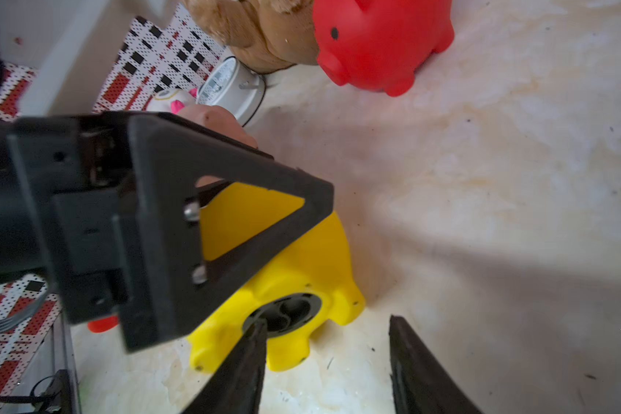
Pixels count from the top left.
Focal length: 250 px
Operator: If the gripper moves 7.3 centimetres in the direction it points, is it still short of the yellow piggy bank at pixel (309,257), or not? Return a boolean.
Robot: false
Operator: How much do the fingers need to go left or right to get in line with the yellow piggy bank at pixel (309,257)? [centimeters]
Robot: 0.8 centimetres to the left
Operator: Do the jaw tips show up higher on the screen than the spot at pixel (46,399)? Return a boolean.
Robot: true
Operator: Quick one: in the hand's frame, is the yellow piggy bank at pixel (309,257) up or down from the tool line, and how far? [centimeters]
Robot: 0.5 centimetres up
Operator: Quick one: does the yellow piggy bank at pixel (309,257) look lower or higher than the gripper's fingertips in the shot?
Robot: higher
